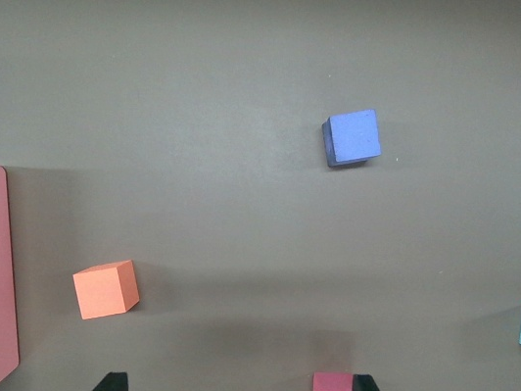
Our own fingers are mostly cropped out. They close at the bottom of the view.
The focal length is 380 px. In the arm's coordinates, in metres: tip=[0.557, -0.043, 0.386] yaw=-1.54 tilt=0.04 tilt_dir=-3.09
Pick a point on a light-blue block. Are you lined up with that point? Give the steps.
Light-blue block: at (351, 134)
Spot straight below the gripper: (258, 246)
Gap right in the image ≈ 0.122 m
Gap up in the image ≈ 0.150 m
Image right, in the arm's axes = (cos(yaw), sin(yaw)) = (cos(-1.54), sin(-1.54)) = (0.031, -1.000)
Image up, in the arm's axes = (-sin(yaw), cos(yaw)) = (1.000, 0.031)
Move = gap right · image right + gap up · image up = 0.122 · (0.031, -1.000) + 0.150 · (1.000, 0.031) = (0.154, -0.117) m
Target = tip + move = (0.557, -0.043) + (0.154, -0.117) = (0.711, -0.160) m
Distance to move = √(0.154² + (-0.117)²) = 0.193 m
Lined up (within 0.02 m)? 0.193 ≥ 0.02, so no
